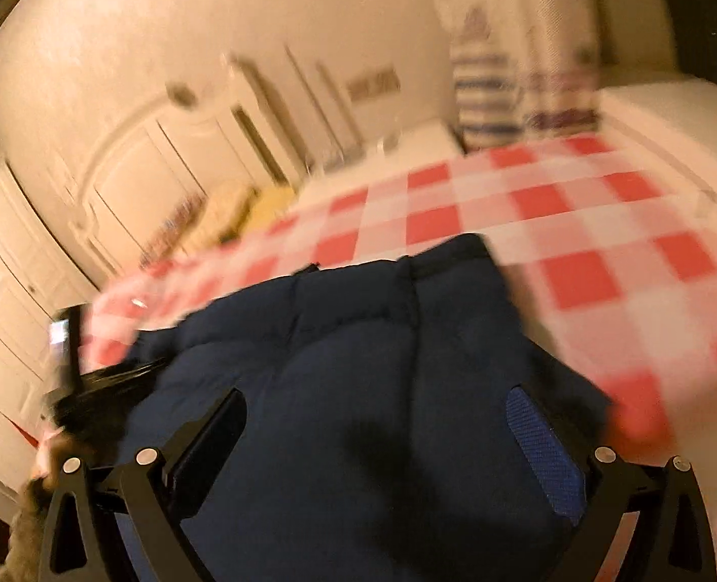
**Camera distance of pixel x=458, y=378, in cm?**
16.0

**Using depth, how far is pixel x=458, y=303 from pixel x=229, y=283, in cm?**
33.2

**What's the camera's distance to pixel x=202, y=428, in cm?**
8.1

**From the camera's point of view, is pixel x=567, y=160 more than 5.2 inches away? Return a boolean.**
True

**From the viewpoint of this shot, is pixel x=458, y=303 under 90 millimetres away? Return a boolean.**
False

